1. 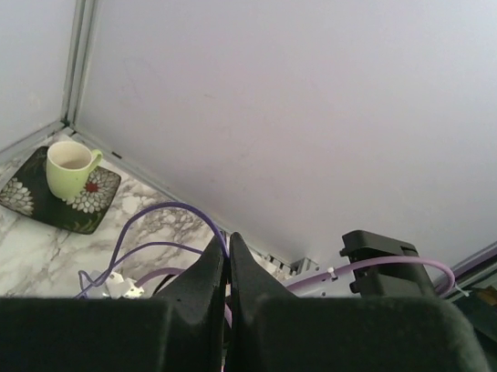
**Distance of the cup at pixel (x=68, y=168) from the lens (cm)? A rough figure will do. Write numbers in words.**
seventy-three centimetres

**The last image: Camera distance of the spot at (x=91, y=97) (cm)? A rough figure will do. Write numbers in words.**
eighty-nine centimetres

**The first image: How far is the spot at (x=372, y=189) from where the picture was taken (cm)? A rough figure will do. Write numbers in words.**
seventy-nine centimetres

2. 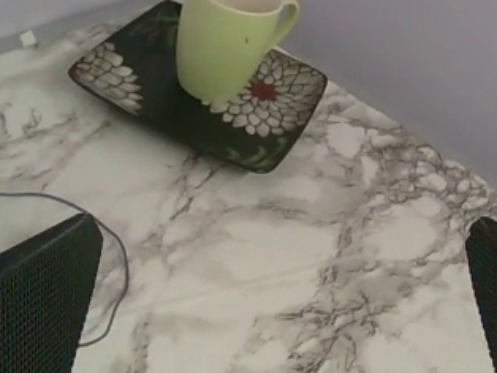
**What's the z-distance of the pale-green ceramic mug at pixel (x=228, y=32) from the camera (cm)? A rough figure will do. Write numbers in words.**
fifty-one centimetres

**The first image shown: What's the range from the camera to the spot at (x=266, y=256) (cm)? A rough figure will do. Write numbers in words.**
ninety-four centimetres

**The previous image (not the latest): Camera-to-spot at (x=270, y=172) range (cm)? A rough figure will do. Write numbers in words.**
eighty-five centimetres

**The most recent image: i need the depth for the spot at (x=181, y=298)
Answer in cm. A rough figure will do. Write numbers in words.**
forty-two centimetres

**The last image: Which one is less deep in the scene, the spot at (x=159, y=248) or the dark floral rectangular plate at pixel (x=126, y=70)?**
the spot at (x=159, y=248)

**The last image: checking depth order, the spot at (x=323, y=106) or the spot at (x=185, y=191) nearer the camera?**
the spot at (x=185, y=191)

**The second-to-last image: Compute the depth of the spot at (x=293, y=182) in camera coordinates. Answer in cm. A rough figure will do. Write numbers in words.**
eighty-four centimetres

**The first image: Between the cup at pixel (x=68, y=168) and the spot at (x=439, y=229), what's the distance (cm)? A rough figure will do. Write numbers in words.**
eighty centimetres

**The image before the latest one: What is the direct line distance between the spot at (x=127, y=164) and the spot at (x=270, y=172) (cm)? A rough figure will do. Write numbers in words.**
thirty-nine centimetres

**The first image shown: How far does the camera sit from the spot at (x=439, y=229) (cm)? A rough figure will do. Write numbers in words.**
seventy-nine centimetres

